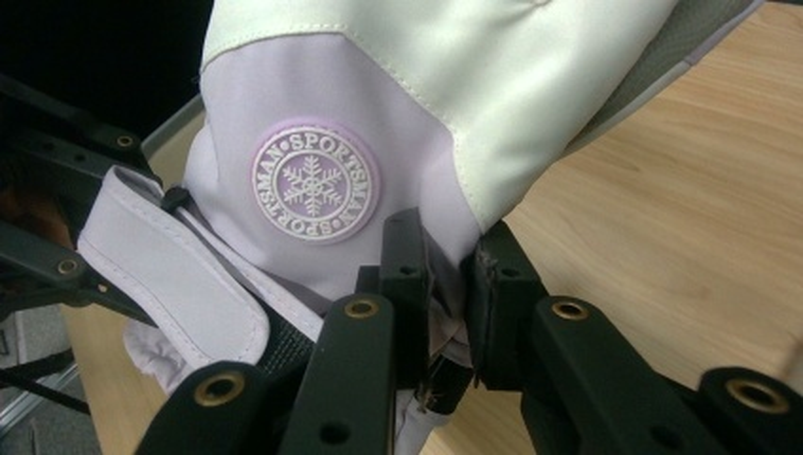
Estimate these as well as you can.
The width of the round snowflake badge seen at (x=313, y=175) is 3 cm.
